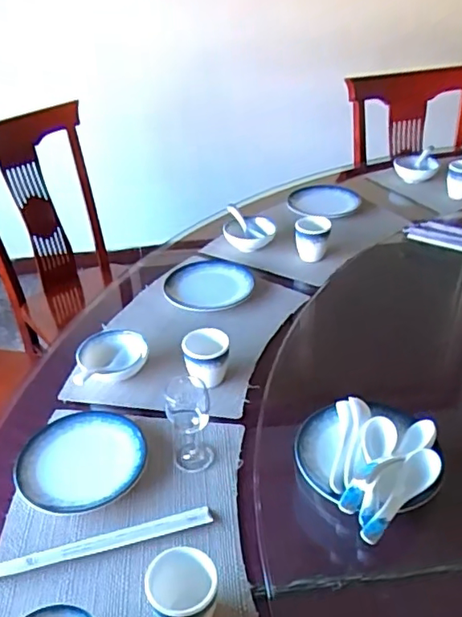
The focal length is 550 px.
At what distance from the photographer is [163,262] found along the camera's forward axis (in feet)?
4.176

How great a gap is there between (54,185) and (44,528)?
5.077 feet

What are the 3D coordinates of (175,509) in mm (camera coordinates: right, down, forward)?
(-71, 260, 696)

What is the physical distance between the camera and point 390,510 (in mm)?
615

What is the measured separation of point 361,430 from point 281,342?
0.279 meters

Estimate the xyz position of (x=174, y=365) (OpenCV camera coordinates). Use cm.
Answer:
(-9.2, 9.4, 90.1)

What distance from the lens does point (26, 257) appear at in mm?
2549

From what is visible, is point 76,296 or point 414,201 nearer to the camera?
point 414,201

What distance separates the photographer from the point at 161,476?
0.734 metres

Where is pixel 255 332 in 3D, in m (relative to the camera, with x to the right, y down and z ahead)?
(0.046, 0.045, 1.035)

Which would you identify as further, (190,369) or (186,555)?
(190,369)

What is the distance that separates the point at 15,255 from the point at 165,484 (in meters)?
2.070

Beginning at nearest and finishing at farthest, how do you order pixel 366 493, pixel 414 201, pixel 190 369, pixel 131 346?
1. pixel 366 493
2. pixel 190 369
3. pixel 131 346
4. pixel 414 201

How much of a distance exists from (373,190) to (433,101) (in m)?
0.567

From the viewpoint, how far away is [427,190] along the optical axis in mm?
1560

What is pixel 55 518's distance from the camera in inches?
26.55

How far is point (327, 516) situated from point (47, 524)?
1.148ft

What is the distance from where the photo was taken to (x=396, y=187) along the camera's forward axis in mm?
1613

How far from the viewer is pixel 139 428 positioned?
2.636 ft

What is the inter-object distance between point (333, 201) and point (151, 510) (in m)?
0.980

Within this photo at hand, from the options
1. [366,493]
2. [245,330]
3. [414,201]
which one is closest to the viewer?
[366,493]

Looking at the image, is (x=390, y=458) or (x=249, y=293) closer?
(x=390, y=458)

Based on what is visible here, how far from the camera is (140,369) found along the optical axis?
904 mm
